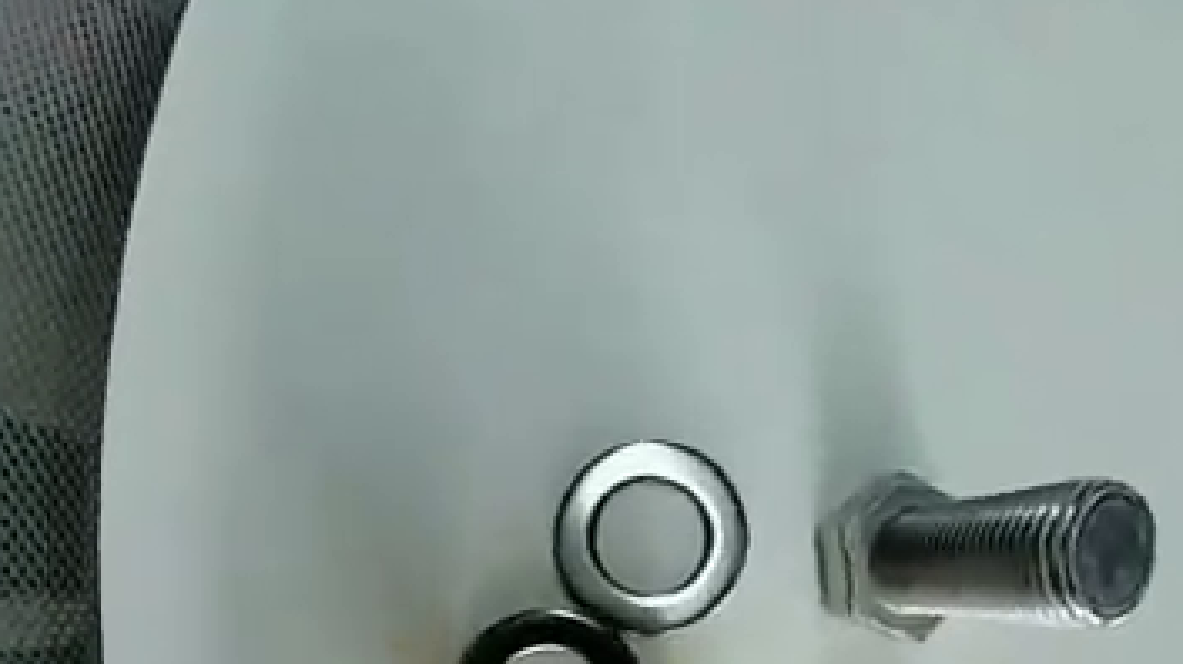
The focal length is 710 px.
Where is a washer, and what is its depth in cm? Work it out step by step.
Pixel: (685, 471)
Edge pixels: (650, 440), (650, 632)
Apparent span = 632 − 440 = 192 px
Actual span ≈ 3.7 cm
Distance from the camera = focal length × actual span / apparent span = 710 × 3.7 / 192 = 13.7 cm
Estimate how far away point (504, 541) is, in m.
0.133
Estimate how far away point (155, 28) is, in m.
0.180
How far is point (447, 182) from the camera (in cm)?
15.0
